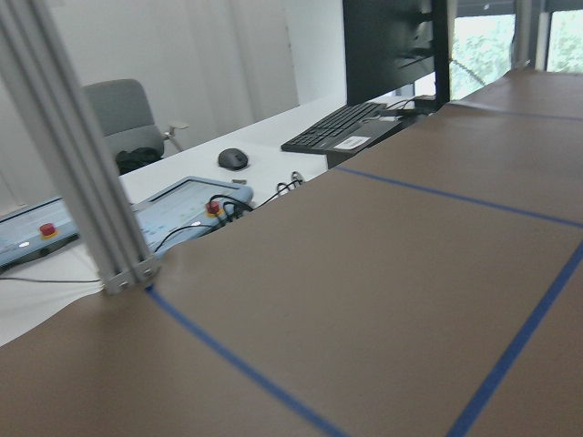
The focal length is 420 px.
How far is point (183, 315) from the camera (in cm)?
43.4
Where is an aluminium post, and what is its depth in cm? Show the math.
Position in the image: (86, 173)
Edges: (40, 156), (100, 130)
Size in pixels = √((100 − 40)² + (156 − 130)²) = 65 px
Real size ≈ 6.2 cm
Distance from the camera = focal length × real size / size in pixels = 420 × 6.2 / 65 = 40.1 cm
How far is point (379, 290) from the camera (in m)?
0.41
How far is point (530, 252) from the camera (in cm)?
41.3
